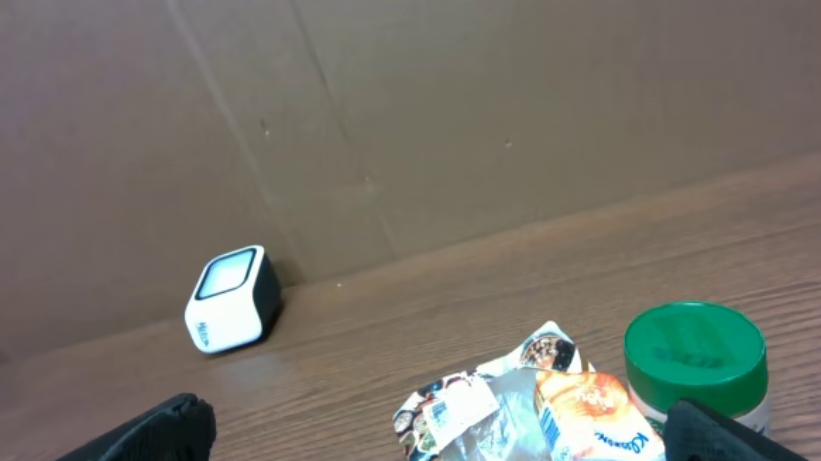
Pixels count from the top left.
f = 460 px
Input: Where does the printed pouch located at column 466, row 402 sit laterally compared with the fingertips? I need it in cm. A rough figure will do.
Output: Right: 1 centimeter
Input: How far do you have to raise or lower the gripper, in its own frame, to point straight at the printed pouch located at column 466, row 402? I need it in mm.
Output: Down: 151 millimeters
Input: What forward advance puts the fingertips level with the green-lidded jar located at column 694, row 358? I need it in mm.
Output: 109 millimeters
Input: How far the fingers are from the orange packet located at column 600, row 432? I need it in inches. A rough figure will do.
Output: 7 inches
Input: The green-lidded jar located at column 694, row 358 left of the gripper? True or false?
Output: False
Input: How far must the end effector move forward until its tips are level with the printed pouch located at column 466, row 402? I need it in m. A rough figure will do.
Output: 0.17 meters
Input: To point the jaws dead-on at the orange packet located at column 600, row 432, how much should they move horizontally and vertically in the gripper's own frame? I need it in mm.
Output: Right: 77 millimeters / down: 109 millimeters
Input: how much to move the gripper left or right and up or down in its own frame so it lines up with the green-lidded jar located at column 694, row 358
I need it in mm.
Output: Right: 120 millimeters / down: 69 millimeters
